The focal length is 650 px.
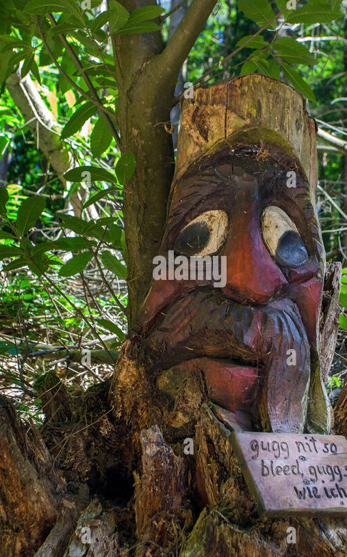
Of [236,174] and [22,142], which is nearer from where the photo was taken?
[236,174]

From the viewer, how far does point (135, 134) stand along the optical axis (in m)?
2.62

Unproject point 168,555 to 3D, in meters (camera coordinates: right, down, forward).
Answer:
(-0.02, 0.82, 1.88)

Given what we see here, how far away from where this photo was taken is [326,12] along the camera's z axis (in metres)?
2.48

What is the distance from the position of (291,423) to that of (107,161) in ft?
11.6

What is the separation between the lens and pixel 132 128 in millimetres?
2624

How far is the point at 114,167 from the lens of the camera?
253cm

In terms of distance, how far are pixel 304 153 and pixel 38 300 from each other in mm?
2829

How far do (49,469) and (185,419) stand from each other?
470 mm

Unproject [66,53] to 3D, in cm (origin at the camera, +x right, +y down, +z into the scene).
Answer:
(-51, -108, 315)

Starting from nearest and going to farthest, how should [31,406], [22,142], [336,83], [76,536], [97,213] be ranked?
[76,536], [31,406], [97,213], [22,142], [336,83]

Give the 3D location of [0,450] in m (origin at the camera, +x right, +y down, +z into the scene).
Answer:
(-0.52, 0.52, 1.94)

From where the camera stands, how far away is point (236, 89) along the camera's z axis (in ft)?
8.00

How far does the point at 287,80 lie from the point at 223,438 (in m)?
2.43

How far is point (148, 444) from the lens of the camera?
1.93 m

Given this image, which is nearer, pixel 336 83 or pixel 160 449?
pixel 160 449

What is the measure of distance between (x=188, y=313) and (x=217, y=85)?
887mm

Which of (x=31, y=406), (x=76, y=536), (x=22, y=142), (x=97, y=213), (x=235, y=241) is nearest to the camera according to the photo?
(x=76, y=536)

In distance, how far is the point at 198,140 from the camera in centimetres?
246

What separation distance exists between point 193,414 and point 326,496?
1.66 ft

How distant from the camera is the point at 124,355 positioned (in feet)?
7.56

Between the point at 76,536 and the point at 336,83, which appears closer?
the point at 76,536

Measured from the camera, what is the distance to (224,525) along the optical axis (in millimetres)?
1840
